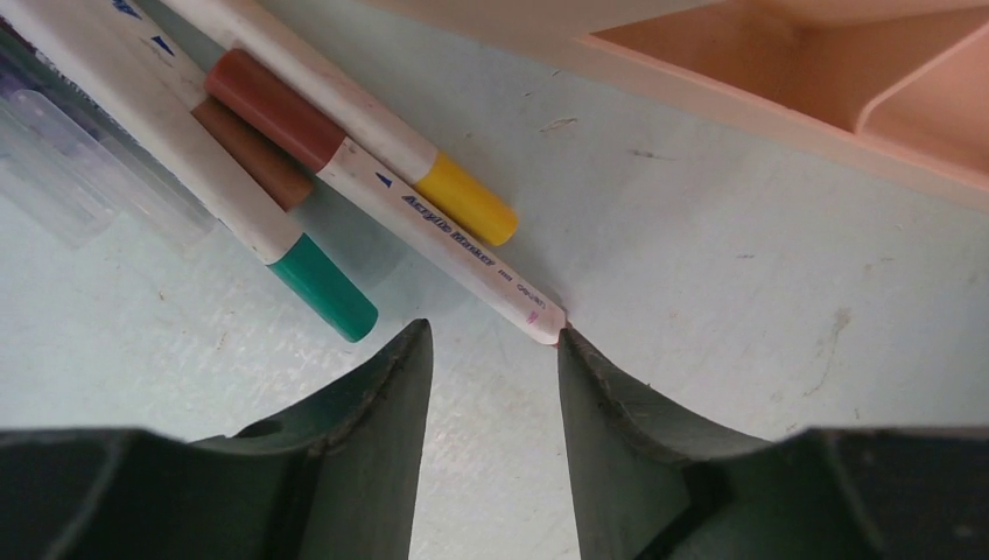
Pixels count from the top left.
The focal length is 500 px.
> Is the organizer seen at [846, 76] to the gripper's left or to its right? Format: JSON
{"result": "right"}
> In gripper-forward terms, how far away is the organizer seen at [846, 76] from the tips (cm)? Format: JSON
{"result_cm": 4.1}
